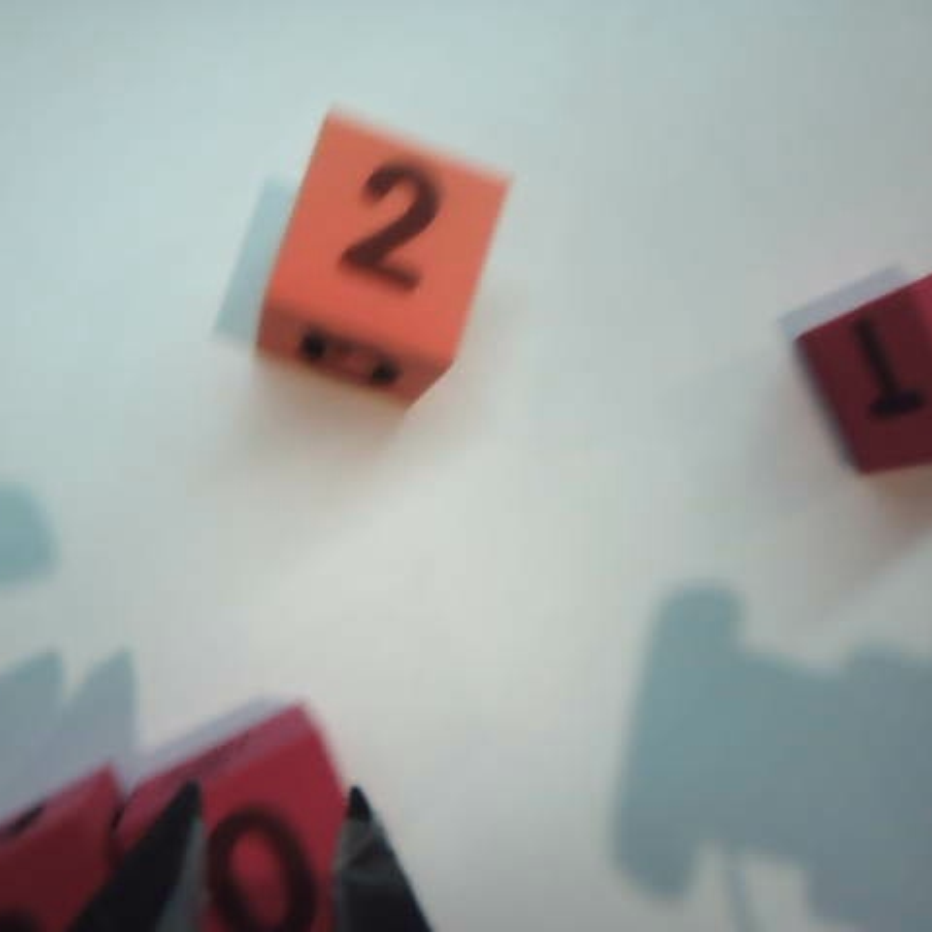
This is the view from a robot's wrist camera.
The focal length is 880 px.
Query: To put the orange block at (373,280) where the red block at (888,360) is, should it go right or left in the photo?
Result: right
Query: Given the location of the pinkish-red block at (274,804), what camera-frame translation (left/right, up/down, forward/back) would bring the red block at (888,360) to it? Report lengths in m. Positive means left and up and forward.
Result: 0.175, -0.108, -0.059
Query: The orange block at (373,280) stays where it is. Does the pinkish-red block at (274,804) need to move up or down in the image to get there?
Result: up
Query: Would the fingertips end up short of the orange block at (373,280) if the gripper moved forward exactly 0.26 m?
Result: no
